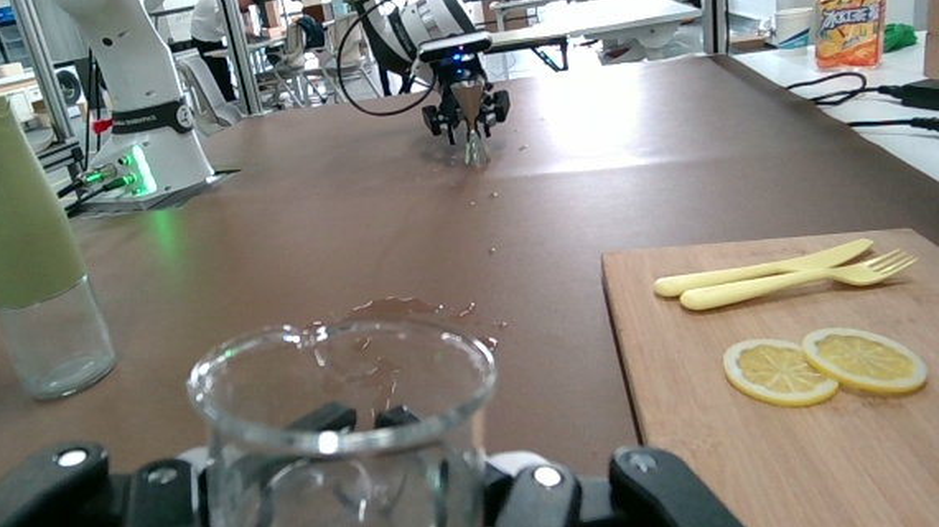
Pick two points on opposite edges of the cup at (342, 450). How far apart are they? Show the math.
Physical size: about 4.4 cm
Edge pixels: (210, 450), (481, 450)
Size in the image = 481 - 210 = 271 px
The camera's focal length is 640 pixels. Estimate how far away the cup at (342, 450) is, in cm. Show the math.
Depth = focal length * physical size / size in the image = 640 * 4.4 / 271 = 10.4 cm
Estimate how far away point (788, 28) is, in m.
1.312
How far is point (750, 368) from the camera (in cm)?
36.4
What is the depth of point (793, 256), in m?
0.485
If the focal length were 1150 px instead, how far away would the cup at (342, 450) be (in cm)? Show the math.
Depth = focal length * physical size / size in the image = 1150 * 4.4 / 271 = 18.7 cm
